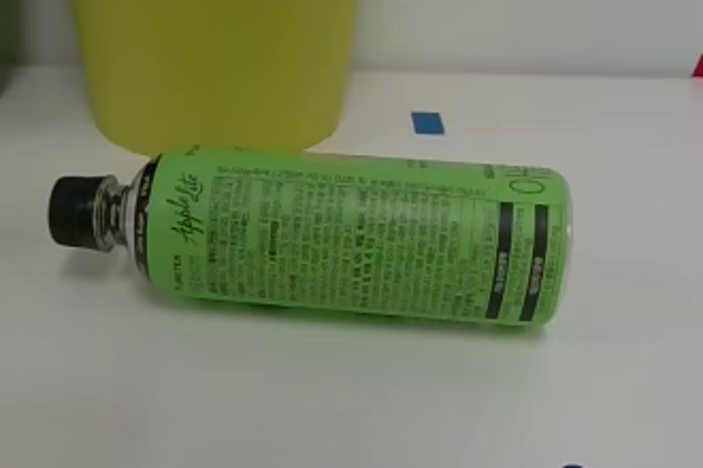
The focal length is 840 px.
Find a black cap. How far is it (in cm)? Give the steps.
Position in the image: (77, 213)
Endpoints: (79, 179), (79, 247)
Size in the image = 247 − 179 = 68 px
True size ≈ 2.8 cm
Depth = focal length × true size / size in the image = 840 × 2.8 / 68 = 34.6 cm
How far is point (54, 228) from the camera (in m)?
0.345
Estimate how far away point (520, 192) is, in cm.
31.4
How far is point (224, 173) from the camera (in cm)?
32.3
